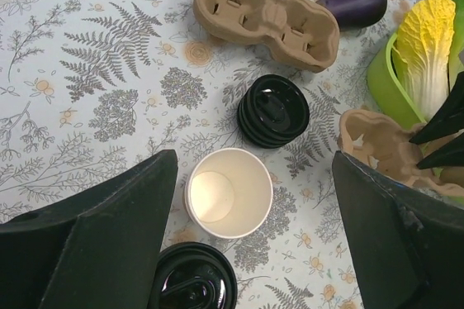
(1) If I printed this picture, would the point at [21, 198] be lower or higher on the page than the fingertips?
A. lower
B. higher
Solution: A.
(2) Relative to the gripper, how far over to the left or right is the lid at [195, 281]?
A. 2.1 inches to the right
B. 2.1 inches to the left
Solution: B.
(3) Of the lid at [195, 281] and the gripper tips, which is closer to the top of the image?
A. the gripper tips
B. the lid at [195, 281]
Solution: A.
